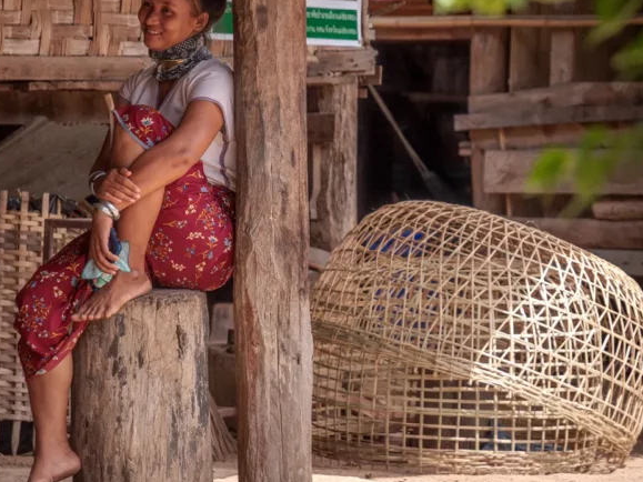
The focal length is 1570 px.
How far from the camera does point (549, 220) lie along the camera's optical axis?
12.0 meters

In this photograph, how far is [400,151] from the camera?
52.6 ft

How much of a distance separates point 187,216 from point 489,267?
2407 millimetres

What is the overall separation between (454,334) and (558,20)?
524 centimetres

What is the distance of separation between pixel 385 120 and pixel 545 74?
12.5 ft

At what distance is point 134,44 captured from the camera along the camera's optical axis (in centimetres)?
772

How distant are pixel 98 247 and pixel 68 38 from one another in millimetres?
2509

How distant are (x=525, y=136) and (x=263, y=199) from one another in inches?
290

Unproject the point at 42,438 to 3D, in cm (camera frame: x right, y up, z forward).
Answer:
(-94, -67, 542)

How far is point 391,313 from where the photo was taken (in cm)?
762

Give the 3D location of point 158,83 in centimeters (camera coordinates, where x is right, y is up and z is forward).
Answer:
(-57, 55, 551)

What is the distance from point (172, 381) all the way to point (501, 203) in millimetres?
7624

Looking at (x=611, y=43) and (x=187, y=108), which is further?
(x=611, y=43)

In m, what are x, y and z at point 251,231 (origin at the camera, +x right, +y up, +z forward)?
(-0.24, 0.03, 5.35)

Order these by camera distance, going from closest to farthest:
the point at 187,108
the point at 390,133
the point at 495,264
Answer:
the point at 187,108
the point at 495,264
the point at 390,133

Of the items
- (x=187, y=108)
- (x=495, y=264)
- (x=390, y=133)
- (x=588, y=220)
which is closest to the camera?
(x=187, y=108)

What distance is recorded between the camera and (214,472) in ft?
23.0

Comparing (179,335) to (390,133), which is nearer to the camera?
(179,335)

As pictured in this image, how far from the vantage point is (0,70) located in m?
7.39

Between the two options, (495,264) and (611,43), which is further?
(611,43)

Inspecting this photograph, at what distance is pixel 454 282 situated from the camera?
24.5 ft

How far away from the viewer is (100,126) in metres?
9.08

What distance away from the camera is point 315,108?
8.85m
